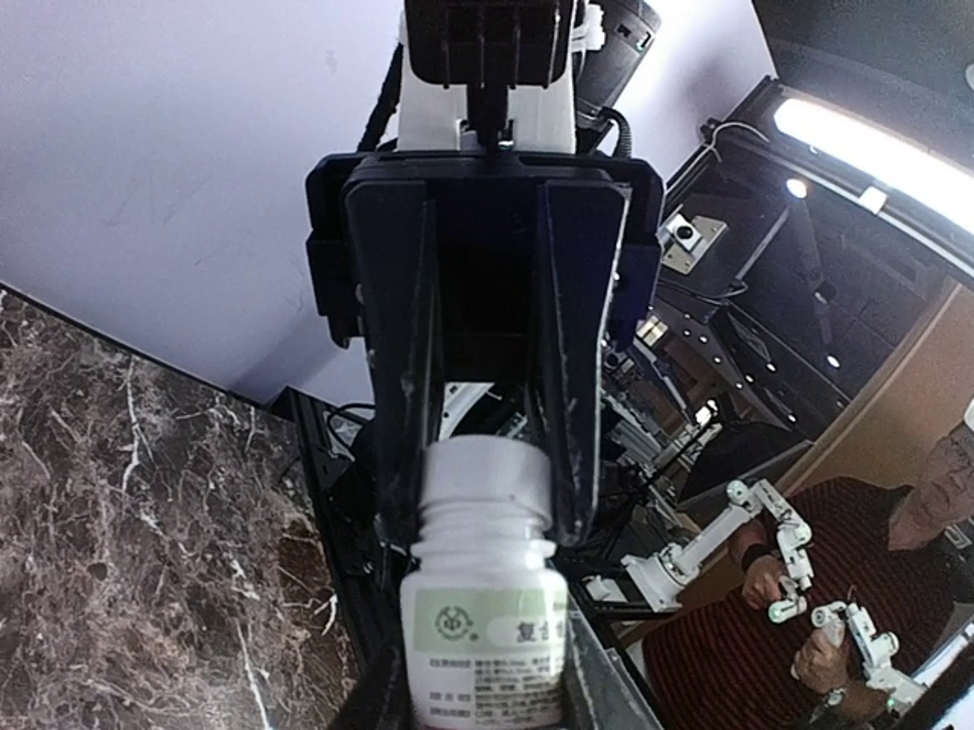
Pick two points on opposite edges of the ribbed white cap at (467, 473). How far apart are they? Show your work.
Physical size ≈ 2.2 cm
Edge pixels: (423, 466), (549, 487)
Apparent size = √((549 − 423)² + (487 − 466)²) = 128 px
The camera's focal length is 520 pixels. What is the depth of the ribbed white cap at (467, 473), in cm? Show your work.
Depth = focal length × physical size / apparent size = 520 × 2.2 / 128 = 8.9 cm
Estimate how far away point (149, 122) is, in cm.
44.2
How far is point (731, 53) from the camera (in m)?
0.656
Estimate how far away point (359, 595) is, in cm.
49.9
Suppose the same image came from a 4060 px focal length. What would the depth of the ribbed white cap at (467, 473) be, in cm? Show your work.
Depth = focal length × physical size / apparent size = 4060 × 2.2 / 128 = 69.8 cm
